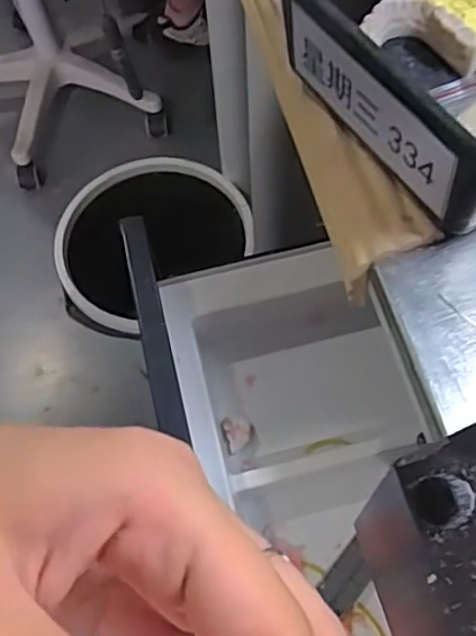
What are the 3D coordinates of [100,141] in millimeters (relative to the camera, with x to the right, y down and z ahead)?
(-285, -367, 1338)

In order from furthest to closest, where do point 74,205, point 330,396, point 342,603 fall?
1. point 74,205
2. point 330,396
3. point 342,603

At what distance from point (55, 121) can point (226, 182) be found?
594mm

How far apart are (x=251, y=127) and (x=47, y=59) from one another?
0.806 metres

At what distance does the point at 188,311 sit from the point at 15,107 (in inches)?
44.99

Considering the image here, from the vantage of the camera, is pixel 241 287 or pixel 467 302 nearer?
pixel 467 302

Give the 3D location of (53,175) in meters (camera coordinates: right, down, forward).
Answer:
(-0.388, -0.301, 1.359)

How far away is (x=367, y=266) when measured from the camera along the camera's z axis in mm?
290

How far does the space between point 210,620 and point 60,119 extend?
53.39 inches

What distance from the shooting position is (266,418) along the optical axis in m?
0.437

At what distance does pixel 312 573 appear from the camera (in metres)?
0.389

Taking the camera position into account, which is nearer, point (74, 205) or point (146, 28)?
point (74, 205)

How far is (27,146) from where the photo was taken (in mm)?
1299

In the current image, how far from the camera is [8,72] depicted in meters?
1.353

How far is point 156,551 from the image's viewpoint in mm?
127

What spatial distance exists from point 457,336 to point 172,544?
185 mm

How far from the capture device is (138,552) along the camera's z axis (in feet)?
0.420

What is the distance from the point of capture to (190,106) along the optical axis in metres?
1.281

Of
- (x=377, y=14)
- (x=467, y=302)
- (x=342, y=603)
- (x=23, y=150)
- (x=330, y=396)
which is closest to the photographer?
(x=467, y=302)

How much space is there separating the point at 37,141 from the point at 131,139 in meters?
0.198

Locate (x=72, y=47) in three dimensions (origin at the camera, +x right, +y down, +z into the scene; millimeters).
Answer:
(-339, -555, 1322)

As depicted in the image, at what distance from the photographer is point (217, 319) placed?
440 millimetres

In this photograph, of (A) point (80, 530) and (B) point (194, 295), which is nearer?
(A) point (80, 530)
